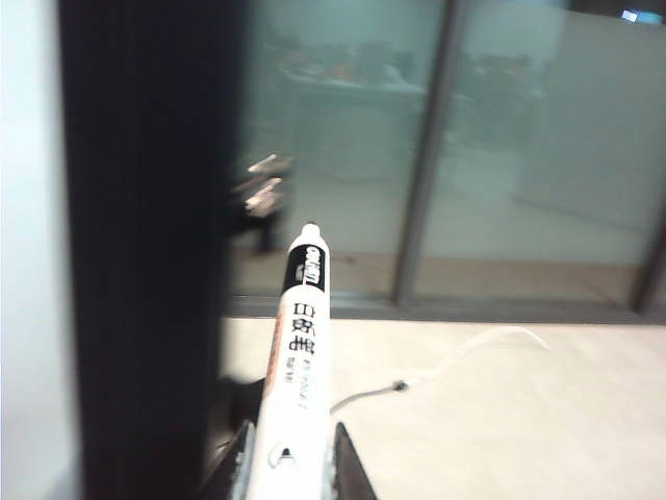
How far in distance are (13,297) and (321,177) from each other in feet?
4.944

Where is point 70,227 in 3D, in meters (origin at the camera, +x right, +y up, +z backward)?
(-0.054, 0.004, -0.096)

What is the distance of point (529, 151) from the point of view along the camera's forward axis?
5.350 ft

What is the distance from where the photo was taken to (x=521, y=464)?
1271 mm

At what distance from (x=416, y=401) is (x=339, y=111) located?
0.935 meters

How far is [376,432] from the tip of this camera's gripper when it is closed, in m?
1.314

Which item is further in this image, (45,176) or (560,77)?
(560,77)

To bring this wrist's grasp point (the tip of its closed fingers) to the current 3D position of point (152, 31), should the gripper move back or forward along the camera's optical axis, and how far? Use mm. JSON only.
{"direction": "back", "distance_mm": 20}

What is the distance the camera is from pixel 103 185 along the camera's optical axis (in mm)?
90

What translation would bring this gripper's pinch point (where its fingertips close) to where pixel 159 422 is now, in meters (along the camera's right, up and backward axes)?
(-0.031, -0.001, -0.009)

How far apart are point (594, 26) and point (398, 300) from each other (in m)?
1.106

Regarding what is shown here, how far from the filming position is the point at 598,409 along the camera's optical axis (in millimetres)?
1517

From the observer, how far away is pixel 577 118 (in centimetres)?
159.9

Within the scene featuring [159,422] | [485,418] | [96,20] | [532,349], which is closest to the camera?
[96,20]

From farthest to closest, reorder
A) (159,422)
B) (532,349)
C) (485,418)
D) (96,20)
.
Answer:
1. (532,349)
2. (485,418)
3. (159,422)
4. (96,20)

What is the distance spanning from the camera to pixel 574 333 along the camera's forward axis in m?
1.956

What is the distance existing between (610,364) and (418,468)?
0.989 m

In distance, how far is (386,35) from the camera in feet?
4.675

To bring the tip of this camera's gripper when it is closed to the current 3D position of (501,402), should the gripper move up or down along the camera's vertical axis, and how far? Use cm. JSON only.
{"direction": "down", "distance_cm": 44.8}

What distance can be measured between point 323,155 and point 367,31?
0.394 metres

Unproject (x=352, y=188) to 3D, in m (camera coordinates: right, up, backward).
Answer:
(0.045, 0.207, -1.619)

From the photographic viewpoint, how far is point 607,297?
1.955 m

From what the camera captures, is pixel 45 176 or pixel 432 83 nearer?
pixel 45 176

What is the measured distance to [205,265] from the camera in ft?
0.305

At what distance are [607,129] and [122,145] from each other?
1.862 m

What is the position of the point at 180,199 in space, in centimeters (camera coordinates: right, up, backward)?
(-2.9, 0.9, -8.7)

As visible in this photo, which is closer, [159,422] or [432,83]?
[159,422]
